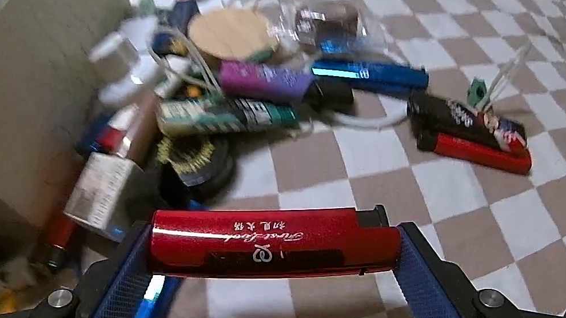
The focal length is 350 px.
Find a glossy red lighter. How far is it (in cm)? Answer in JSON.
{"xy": [267, 241], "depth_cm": 10.2}
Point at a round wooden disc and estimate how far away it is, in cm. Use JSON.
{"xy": [226, 32], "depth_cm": 24.6}
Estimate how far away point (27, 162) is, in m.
0.15
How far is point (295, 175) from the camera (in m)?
0.20
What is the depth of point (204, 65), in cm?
21.7
